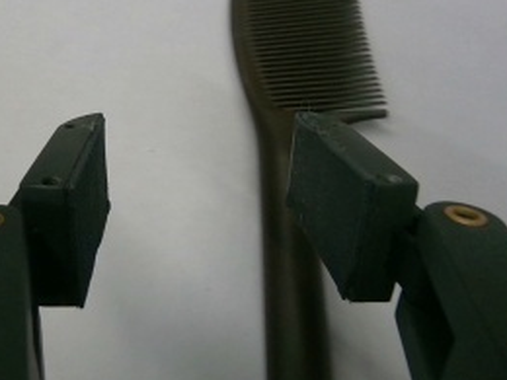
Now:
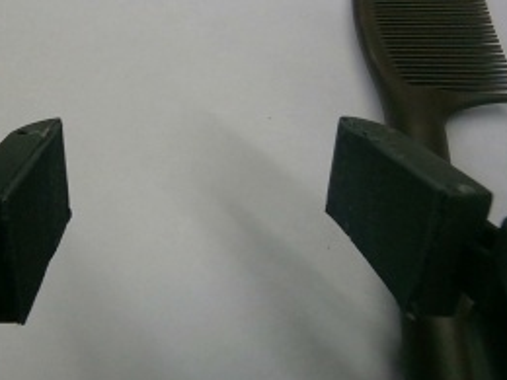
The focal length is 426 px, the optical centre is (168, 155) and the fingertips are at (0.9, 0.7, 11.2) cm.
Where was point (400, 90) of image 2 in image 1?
[270, 117]
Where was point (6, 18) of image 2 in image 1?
out of view
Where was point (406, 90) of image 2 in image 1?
[275, 116]
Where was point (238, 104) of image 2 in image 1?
[123, 137]
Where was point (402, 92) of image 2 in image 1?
[272, 119]
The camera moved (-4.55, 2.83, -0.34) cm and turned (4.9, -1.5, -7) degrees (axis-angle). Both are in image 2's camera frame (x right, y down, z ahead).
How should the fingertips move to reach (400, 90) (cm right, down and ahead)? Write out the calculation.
In image 1: (270, 117)
Lens distortion: small
Corrected for the turn = (270, 117) rotated by (-4.9, 1.5, 7) degrees = (283, 167)
Disparity in x = 283 - 400 = -117 px
Pixels from centre = 283 - 168 = 115 px
Depth = (focal length * move right - pixels from centre * move ahead) / disparity = (426 * (-4.55) - 115 * (-0.34)) / (-117) = (-1938.3 - (-39.1)) / (-117) = -1899.2 / (-117) = 16.2 cm
Right of the camera = (x - centre x) * depth / focal length = (400 - 168) * 16.2 / 426 = 8.8 cm
Down from the camera = (y - centre y) * depth / focal length = (90 - 155) * 16.2 / 426 = -2.5 cm
From the fingertips = (right, down, depth) - fingertips = (8.8, -2.5, 16.2) - (0.9, 0.7, 11.2) = (7.9, -3.2, 5.0) cm
If I closed now, would that point be between the fingertips? no
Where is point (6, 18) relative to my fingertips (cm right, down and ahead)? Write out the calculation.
In image 1: out of view, so can't triangulate
Depth ≈ 25.9 cm
Right of the camera = (x - centre x) * depth / focal length = (6 - 168) * 25.9 / 426 = -9.8 cm
Down from the camera = (y - centre y) * depth / focal length = (18 - 155) * 25.9 / 426 = -8.3 cm
From the fingertips = (right, down, depth) - fingertips = (-9.8, -8.3, 25.9) - (0.9, 0.7, 11.2) = (-10.7, -9.0, 14.7) cm
If I closed now, would that point be between the fingertips? no
